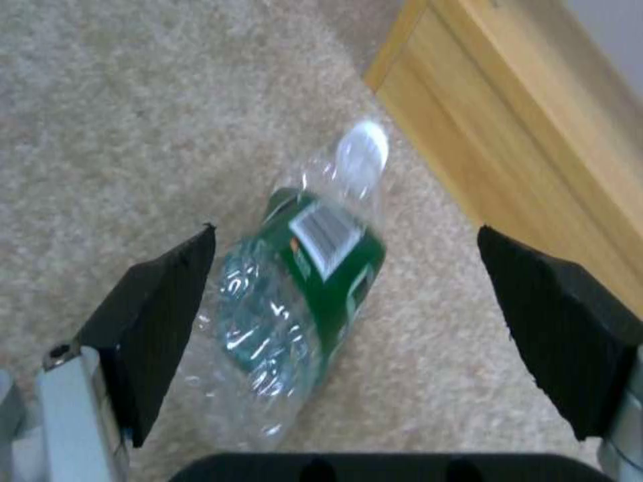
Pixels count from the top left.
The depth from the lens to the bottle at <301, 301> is 12.5 centimeters.
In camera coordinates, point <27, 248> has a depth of 13.5 centimeters.
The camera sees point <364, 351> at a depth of 19.3 centimeters.
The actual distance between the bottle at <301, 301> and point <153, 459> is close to 7.6 centimeters.
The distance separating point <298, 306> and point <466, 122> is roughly 21.2 centimeters.
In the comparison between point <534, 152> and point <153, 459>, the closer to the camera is point <153, 459>.
